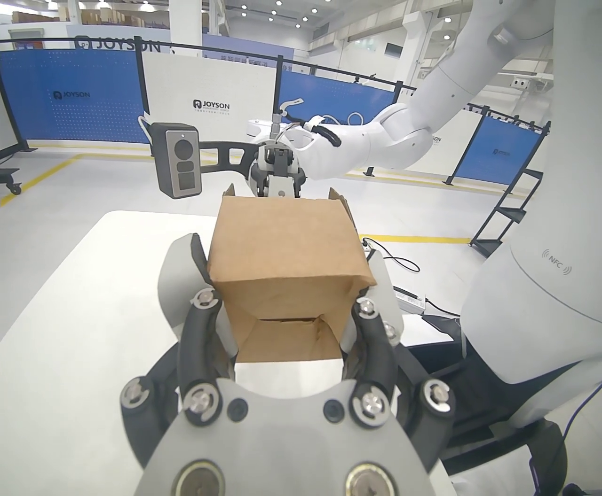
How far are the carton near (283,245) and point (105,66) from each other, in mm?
3260
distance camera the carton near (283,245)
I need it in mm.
108
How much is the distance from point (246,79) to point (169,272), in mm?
2928
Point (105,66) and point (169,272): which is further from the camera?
point (105,66)
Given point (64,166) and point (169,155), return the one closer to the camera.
point (169,155)
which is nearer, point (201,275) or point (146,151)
point (201,275)
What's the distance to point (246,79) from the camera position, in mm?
2328
